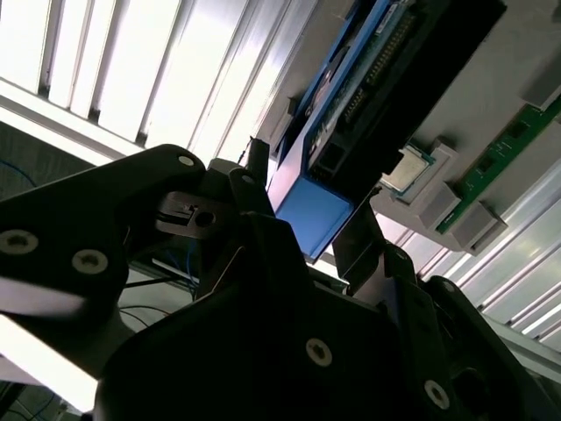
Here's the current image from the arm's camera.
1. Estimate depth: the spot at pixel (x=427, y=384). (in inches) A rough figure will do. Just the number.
3
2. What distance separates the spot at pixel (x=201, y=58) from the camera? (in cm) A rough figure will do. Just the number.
24
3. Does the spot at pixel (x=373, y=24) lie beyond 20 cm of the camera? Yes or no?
No.
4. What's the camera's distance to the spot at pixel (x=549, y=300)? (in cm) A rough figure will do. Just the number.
33
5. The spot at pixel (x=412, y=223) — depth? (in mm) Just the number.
290
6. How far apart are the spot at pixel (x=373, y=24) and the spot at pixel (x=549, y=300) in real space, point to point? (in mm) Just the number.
345
